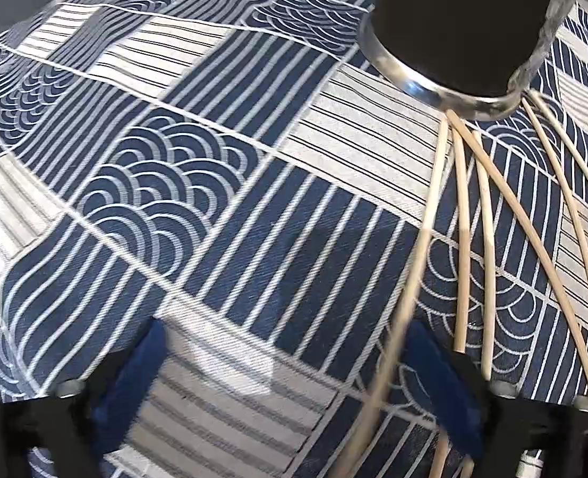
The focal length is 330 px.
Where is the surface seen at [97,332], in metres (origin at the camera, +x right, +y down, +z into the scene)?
(-0.081, 0.039, 0.115)

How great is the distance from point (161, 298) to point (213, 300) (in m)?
0.022

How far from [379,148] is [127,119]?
0.132 metres

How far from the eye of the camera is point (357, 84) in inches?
6.37

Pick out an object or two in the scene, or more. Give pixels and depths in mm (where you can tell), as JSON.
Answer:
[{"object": "blue-and-white patterned tablecloth", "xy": [190, 186], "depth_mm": 139}, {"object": "steel base ring", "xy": [427, 91]}]

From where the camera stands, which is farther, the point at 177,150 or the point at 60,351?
the point at 177,150

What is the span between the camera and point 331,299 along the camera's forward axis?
12.4 cm

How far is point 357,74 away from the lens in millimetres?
164

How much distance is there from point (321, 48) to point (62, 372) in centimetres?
21.8

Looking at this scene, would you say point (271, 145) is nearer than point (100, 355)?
No

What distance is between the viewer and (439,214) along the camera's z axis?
13.6 centimetres

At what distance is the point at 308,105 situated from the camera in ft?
0.510

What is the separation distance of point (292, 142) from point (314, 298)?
0.072 metres

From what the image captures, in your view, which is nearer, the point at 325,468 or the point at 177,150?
the point at 325,468

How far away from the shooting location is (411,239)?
0.132 meters

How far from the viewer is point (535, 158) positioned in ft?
0.496

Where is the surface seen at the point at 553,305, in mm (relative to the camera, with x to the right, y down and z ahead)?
(129, 33, 122)

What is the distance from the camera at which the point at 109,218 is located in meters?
0.133
